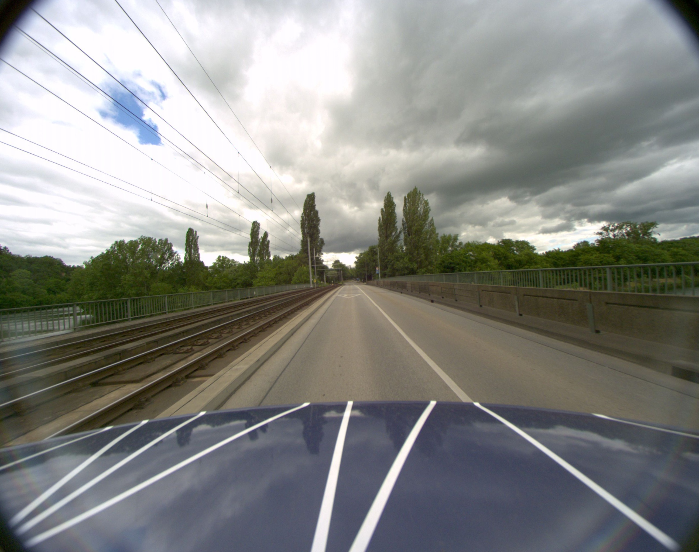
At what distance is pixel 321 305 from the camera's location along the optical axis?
13708 millimetres

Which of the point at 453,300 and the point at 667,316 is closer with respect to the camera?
the point at 667,316

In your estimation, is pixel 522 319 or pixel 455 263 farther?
pixel 455 263

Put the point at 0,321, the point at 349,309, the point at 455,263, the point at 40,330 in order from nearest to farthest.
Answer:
the point at 0,321, the point at 40,330, the point at 349,309, the point at 455,263

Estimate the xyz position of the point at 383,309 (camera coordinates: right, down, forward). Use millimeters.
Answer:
(1596, 1541, 12197)

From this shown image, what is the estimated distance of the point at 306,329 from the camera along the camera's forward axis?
8.07 metres

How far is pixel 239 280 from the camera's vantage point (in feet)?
245

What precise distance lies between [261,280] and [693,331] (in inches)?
2731

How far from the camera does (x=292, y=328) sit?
7.72 m

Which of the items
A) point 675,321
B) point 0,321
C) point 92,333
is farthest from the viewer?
point 92,333

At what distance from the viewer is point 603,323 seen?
4.57 meters

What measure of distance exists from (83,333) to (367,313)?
34.4ft

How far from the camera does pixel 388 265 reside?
235 ft

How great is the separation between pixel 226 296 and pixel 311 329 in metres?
13.5

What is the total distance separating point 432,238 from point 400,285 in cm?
4887

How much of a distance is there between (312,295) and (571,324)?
2181 centimetres

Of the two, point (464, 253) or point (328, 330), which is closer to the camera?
point (328, 330)

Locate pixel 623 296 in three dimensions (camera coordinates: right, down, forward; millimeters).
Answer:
(7329, 475, 6593)

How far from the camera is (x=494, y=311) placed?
807 cm

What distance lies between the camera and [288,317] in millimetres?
10787

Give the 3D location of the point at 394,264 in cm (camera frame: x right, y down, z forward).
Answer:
(1233, -417, 6926)

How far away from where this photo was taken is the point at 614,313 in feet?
14.3

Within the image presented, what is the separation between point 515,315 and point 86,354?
1195 centimetres
